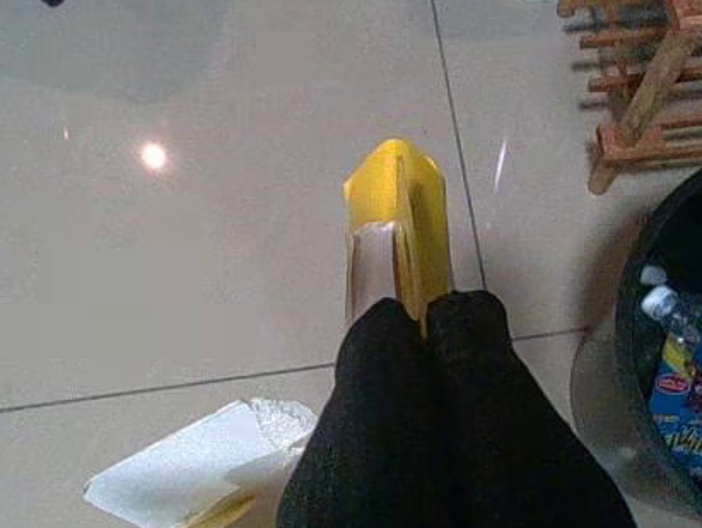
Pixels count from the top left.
### Is the spot at 340,373 at a shallower depth than the yellow wrapper located at 395,217? Write 1 for yes and 0 for no.
1

### Is the spot at 62,195 at a shallower depth than the spot at 390,446? Write 1 for yes and 0 for no.
0

### Is the spot at 48,458 at a shallower depth than the spot at 434,383? Write 1 for yes and 0 for no.
0

### Is the spot at 140,253 at a shallower depth than the spot at 583,363? Write 1 for yes and 0 for no.
0

### Tell me how far it is between the yellow wrapper located at 395,217 and the spot at 62,195. Report lengths in cm.
distance from the yellow wrapper located at 395,217 to the spot at 62,195 is roughly 76 cm

